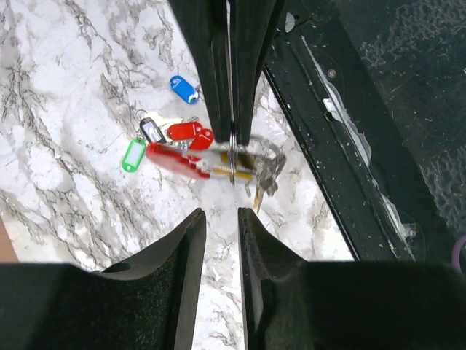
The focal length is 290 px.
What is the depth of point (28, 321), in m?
0.030
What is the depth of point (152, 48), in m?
0.400
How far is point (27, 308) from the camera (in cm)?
3.0
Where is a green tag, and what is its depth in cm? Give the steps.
Position in the image: (136, 149)
Opposite edges: (126, 171), (141, 139)
Size in pixels = sqrt((141 - 126)^2 + (171 - 139)^2) = 35 px
Physical size ≈ 4.9 cm
Depth = focal length * physical size / size in pixels = 290 * 4.9 / 35 = 40.6 cm
